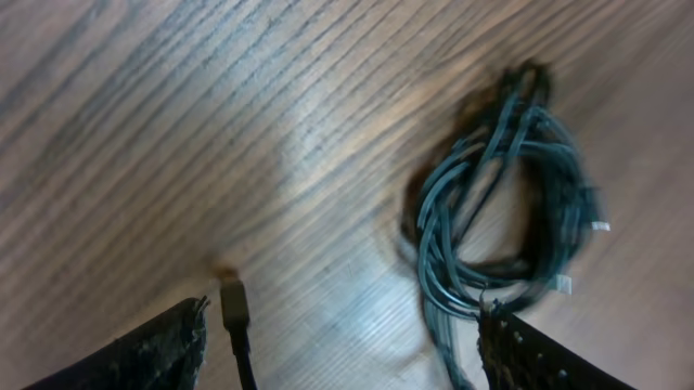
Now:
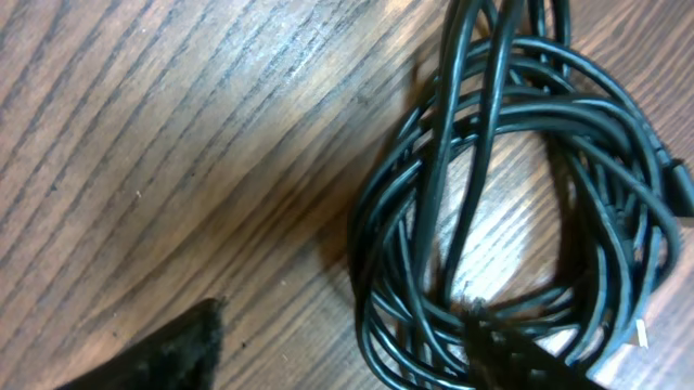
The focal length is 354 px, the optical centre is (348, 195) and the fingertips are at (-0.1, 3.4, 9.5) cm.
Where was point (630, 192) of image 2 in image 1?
[569, 201]
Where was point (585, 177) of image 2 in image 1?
[547, 189]
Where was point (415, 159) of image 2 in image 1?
[466, 161]
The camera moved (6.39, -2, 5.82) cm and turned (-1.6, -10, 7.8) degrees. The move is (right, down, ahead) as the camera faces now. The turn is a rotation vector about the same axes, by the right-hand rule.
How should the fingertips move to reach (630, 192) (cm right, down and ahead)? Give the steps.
Match in image 1: (569, 201)
Lens distortion: small
With the camera's turn undone = (569, 201) rotated by (1.6, 10, -7.8) degrees = (664, 152)
Shift in y = 152 − 192 = -40 px
Pixels from centre = 152 − 195 = -43 px
Depth = (focal length × move down − pixels from centre × move ahead) / shift = (354 × (-2) − (-43) × 5.82) / (-40) = (-708 − (-250.26)) / (-40) = -457.74 / (-40) = 11.4 cm
Right of the camera = (x − centre x) × depth / focal length = (630 − 348) × 11.4 / 354 = 9.1 cm
Down from the camera = (y − centre y) × depth / focal length = (192 − 195) × 11.4 / 354 = -0.1 cm
Offset = (right, down, depth) − fingertips = (9.1, -0.1, 11.4) − (-0.1, 3.4, 9.5) = (9.2, -3.5, 1.9) cm
Between the fingers? no
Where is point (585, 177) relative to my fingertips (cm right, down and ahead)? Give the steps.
Match in image 1: (547, 189)
Lens distortion: small
With the camera's turn undone = (547, 189) rotated by (1.6, 10, -7.8) degrees = (635, 143)
Shift in x = 635 − 585 = 50 px
Pixels from centre = 635 − 348 = 287 px
Depth = (focal length × move right − pixels from centre × move ahead) / shift = (354 × 6.39 − 287 × 5.82) / 50 = (2262.06 − 1670.34) / 50 = 591.72 / 50 = 11.8 cm
Right of the camera = (x − centre x) × depth / focal length = (585 − 348) × 11.8 / 354 = 7.9 cm
Down from the camera = (y − centre y) × depth / focal length = (177 − 195) × 11.8 / 354 = -0.6 cm
Offset = (right, down, depth) − fingertips = (7.9, -0.6, 11.8) − (-0.1, 3.4, 9.5) = (8.0, -4.0, 2.3) cm
Between the fingers? no
